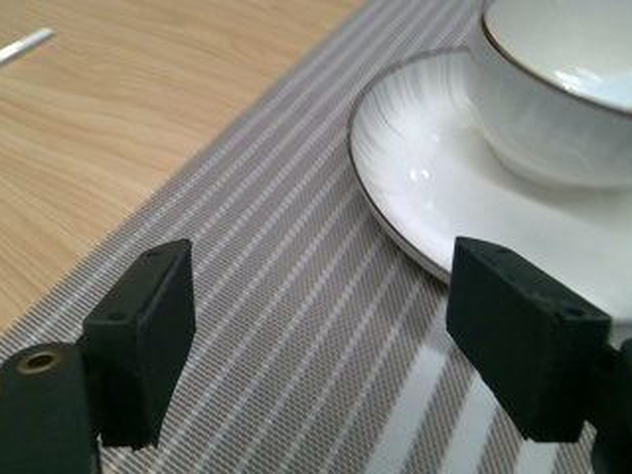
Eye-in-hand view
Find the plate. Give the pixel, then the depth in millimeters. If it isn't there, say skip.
<461, 188>, 228 millimeters
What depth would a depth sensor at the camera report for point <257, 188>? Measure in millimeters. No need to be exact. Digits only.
229
